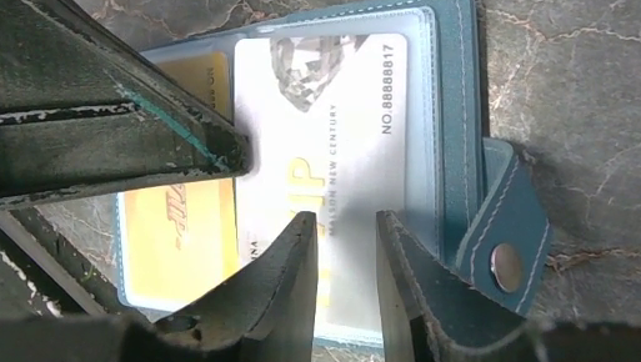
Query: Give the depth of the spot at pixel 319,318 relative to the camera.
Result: 17 cm
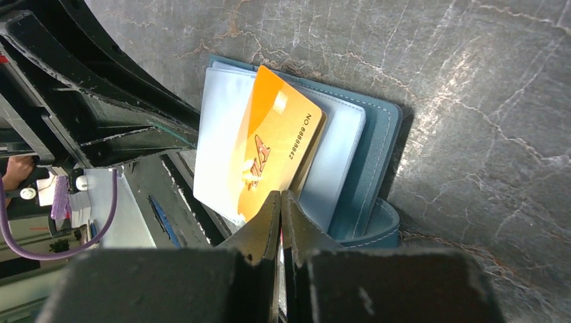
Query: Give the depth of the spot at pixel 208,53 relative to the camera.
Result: 23 cm
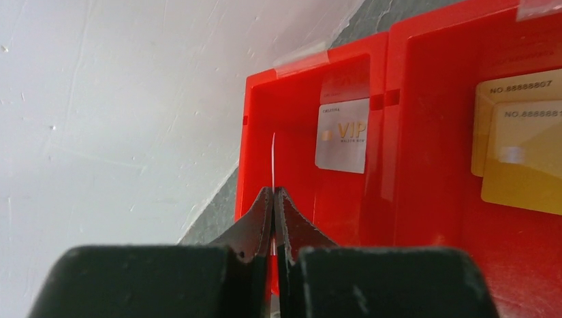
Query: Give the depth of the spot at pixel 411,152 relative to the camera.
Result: 13 cm
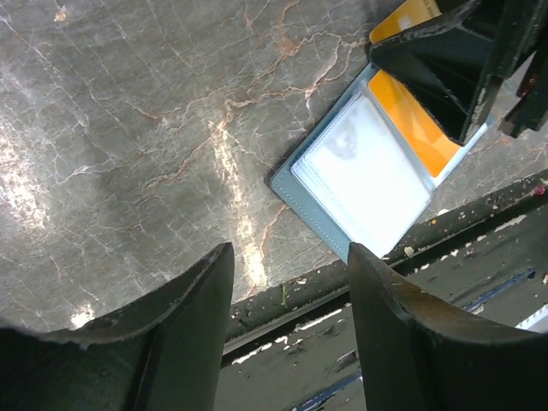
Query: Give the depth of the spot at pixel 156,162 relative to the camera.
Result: 19 cm
